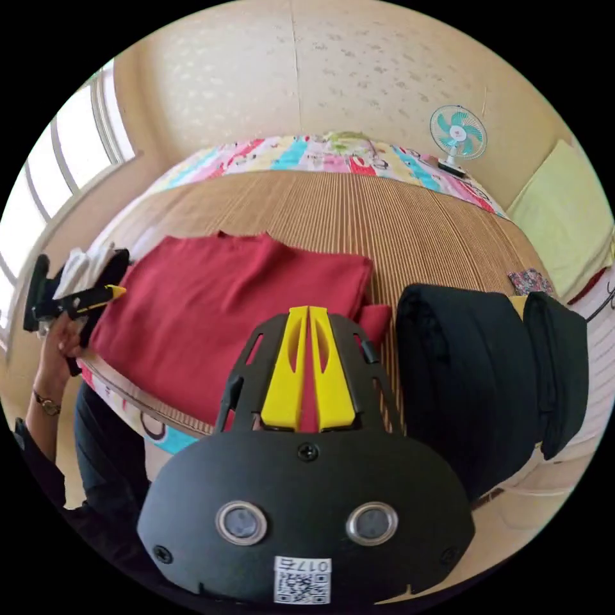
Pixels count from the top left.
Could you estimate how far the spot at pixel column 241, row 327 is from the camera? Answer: Estimated at 263 mm.
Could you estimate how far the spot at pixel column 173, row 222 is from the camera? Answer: 471 mm from the camera.
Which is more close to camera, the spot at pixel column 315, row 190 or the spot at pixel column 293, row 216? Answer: Pretty sure it's the spot at pixel column 293, row 216.
